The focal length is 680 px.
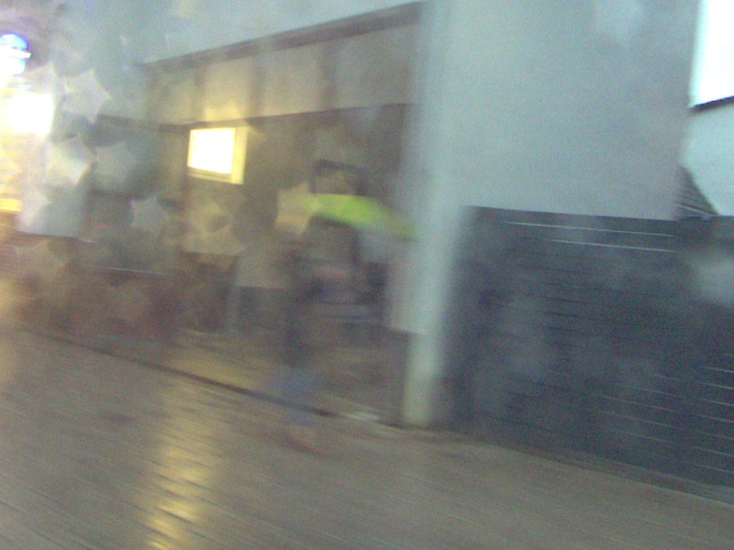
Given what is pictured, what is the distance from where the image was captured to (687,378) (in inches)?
202

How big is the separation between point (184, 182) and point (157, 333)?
1818 mm

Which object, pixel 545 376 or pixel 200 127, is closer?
pixel 545 376

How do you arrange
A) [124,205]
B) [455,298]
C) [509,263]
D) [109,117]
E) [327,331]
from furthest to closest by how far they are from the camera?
[109,117], [124,205], [455,298], [509,263], [327,331]

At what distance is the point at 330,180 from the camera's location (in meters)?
12.0

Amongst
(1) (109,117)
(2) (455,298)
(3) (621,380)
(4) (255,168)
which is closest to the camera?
(3) (621,380)

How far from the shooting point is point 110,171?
818 centimetres

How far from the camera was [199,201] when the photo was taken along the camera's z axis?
9.96 metres

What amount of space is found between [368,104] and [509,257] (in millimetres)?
1955

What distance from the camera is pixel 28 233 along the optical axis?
838cm

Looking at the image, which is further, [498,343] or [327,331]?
[498,343]

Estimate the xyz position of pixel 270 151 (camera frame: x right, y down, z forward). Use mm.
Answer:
(-1574, -1921, 10864)

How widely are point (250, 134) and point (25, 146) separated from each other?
3347mm

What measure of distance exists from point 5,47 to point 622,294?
732cm

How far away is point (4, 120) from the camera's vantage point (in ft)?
29.6

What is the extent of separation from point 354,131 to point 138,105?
4239 mm

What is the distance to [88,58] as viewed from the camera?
850cm

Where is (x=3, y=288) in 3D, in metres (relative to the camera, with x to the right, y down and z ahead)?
(-4.79, 0.17, 8.60)

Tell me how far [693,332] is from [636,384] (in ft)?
1.75

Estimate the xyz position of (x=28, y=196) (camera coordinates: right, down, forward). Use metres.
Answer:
(-4.36, -0.98, 8.40)

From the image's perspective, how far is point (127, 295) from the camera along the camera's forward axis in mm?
8112

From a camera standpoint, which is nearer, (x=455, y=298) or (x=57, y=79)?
(x=455, y=298)

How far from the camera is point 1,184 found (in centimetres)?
896
